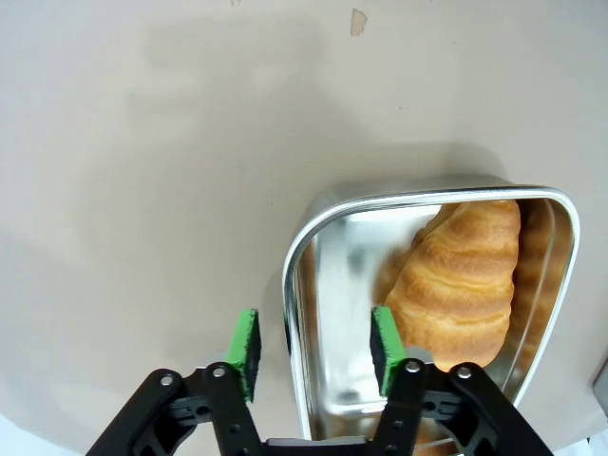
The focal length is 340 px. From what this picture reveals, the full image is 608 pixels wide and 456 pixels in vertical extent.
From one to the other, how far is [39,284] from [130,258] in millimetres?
84

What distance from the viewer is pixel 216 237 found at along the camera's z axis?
0.549 feet

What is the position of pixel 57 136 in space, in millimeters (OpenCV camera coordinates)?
(-129, -50, 142)

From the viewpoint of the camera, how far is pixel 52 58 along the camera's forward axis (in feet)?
0.409

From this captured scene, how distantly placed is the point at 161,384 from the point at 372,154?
0.127 metres

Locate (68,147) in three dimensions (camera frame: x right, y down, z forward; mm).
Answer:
(-121, -44, 145)

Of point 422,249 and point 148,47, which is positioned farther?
point 422,249

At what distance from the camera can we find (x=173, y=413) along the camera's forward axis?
0.296 ft

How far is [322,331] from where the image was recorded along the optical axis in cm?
19.3

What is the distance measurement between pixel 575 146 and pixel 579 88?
3.4 centimetres

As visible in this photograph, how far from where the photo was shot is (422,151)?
0.152 meters

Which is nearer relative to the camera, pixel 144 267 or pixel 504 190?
pixel 504 190

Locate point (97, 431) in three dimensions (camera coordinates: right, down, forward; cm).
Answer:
(-19.8, 19.0, 24.7)

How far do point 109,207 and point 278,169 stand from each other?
91 mm

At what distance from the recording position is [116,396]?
0.725 feet

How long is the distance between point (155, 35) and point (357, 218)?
0.129 metres

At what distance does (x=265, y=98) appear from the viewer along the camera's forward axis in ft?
0.462

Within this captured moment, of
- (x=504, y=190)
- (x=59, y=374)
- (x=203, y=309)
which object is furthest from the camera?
(x=59, y=374)

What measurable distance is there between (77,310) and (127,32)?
0.169m

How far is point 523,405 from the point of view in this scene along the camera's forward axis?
0.245 m

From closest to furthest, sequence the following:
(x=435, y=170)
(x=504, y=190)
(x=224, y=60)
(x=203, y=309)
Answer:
(x=504, y=190), (x=224, y=60), (x=435, y=170), (x=203, y=309)

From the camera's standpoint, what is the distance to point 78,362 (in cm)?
20.6

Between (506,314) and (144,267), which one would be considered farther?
(144,267)
